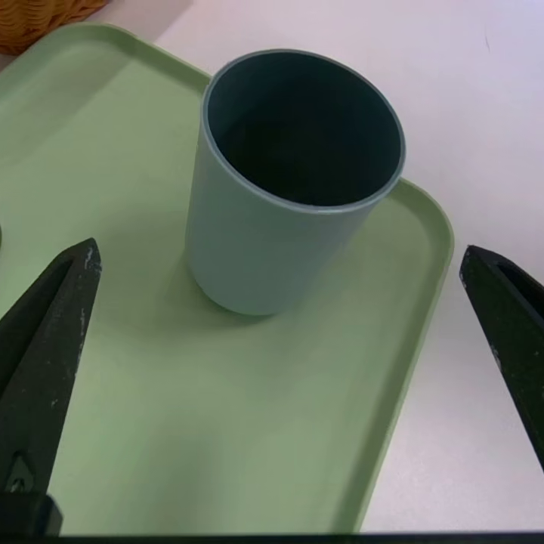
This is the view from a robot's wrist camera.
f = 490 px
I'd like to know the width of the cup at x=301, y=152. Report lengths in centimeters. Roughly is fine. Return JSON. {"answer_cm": 6}
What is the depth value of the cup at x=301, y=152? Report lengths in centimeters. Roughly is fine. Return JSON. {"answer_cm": 21}
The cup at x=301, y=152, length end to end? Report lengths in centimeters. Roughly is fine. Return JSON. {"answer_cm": 11}
